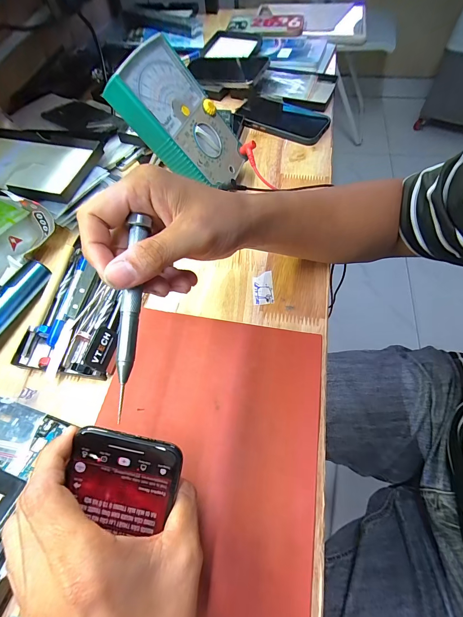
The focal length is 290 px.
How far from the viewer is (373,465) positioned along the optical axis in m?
0.40

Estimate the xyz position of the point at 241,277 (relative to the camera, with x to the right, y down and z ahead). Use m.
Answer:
(0.012, -0.036, 0.337)

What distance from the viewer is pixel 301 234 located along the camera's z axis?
0.26 m

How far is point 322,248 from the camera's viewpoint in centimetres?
29.0

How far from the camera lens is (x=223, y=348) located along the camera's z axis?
0.945 feet

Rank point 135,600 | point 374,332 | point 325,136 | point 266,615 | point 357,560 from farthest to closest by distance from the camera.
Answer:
point 374,332 → point 325,136 → point 357,560 → point 266,615 → point 135,600

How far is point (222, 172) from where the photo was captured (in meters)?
0.37

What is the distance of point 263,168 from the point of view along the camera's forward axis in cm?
43.6

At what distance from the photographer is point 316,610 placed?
0.20 meters

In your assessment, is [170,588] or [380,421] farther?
[380,421]

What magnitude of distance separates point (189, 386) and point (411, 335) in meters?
1.21

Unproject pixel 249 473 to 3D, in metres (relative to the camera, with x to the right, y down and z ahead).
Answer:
(0.014, 0.133, 0.235)

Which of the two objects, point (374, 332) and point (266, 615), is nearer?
point (266, 615)

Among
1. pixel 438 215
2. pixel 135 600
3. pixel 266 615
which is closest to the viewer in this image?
pixel 135 600

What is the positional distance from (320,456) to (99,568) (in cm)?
17.5

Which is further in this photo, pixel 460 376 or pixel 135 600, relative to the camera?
pixel 460 376

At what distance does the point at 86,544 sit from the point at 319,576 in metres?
0.17

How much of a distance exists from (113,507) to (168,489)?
36 mm

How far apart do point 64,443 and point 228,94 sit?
1.980 feet

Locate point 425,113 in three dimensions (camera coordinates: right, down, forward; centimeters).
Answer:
(101.5, -102.2, 152.0)

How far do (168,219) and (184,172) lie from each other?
7.44 inches

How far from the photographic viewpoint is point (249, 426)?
25.1 centimetres

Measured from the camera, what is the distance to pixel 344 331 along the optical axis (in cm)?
123.2
